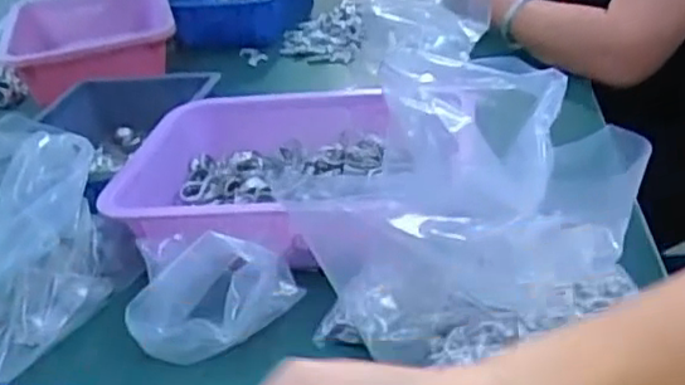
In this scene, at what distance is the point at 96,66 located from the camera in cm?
102.2

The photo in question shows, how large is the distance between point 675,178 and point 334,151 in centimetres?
55.0

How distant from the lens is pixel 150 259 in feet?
2.052

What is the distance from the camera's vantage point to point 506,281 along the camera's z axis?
1.753 ft

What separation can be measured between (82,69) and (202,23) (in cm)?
21.3

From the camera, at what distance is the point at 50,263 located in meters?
0.654

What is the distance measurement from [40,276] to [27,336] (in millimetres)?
55

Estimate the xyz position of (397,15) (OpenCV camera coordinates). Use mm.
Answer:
(62, -198, 875)

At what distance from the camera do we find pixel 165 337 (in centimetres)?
56.7

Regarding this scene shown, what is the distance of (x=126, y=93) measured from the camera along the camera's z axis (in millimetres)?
908

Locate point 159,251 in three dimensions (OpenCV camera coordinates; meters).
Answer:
(-0.145, 0.047, 0.622)

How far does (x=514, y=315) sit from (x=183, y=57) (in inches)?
32.01

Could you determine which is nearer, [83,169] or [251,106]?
[83,169]

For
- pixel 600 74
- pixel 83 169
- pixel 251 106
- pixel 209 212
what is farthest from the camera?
pixel 600 74

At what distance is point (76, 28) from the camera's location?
3.993 feet

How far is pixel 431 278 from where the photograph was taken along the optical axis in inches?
21.51

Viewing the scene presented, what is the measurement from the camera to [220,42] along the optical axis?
119.2 cm

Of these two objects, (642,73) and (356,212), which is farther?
(642,73)

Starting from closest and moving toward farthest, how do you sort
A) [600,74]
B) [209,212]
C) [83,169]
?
1. [209,212]
2. [83,169]
3. [600,74]

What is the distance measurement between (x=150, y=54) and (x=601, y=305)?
2.300 ft

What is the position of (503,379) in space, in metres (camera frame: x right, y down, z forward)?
(0.058, 0.068, 0.279)

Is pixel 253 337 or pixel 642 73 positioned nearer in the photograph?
pixel 253 337

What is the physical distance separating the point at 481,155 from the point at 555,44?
506mm
